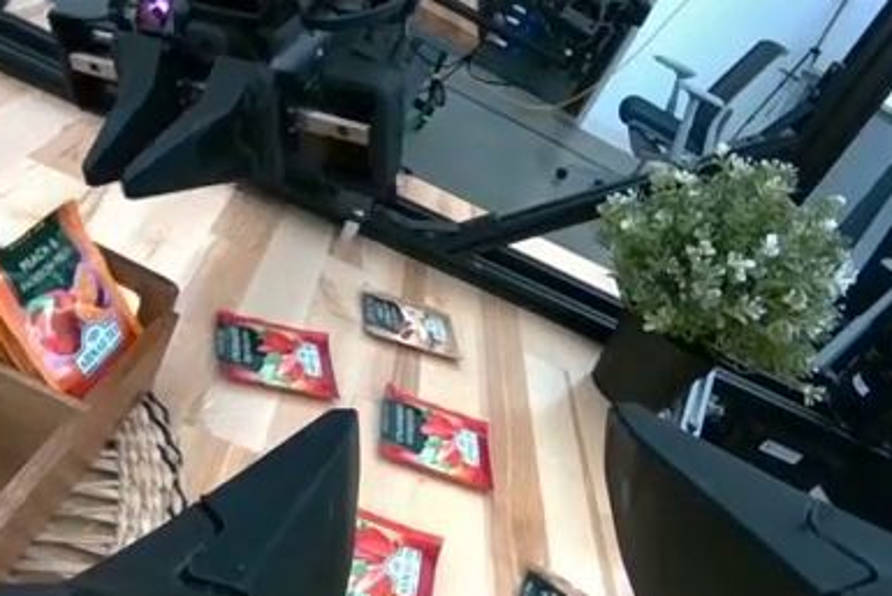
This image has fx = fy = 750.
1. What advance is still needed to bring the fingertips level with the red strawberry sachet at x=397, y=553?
21.8 centimetres
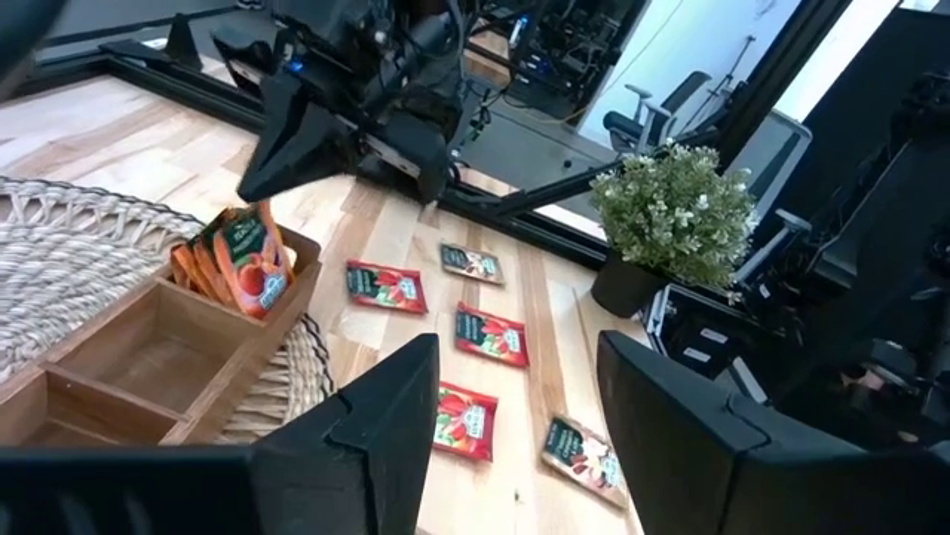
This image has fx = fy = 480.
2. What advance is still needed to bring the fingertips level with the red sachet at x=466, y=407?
22.3 centimetres
